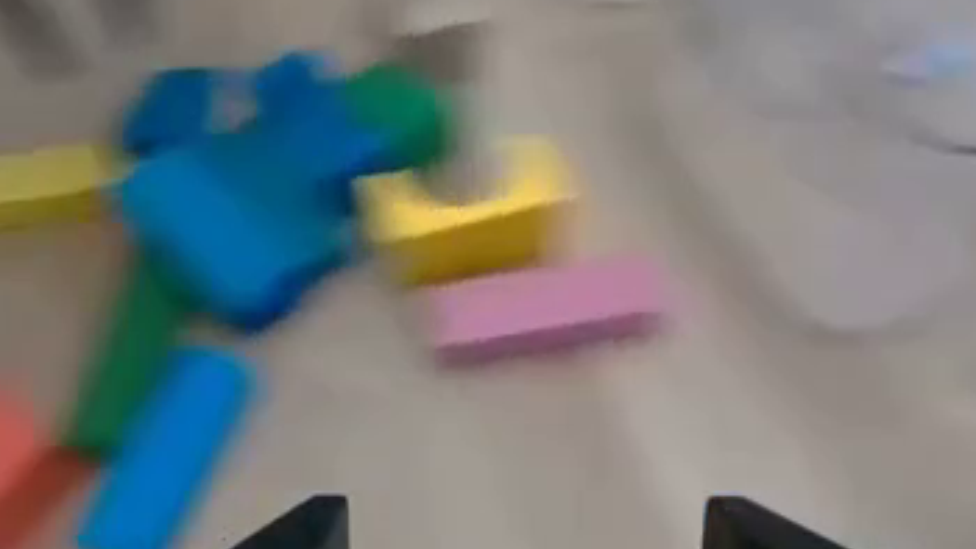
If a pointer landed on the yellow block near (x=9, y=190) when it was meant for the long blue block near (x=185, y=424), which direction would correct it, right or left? right
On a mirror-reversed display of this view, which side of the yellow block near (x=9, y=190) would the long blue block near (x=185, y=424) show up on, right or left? left
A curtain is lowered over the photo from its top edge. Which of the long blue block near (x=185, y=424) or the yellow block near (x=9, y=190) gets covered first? the yellow block
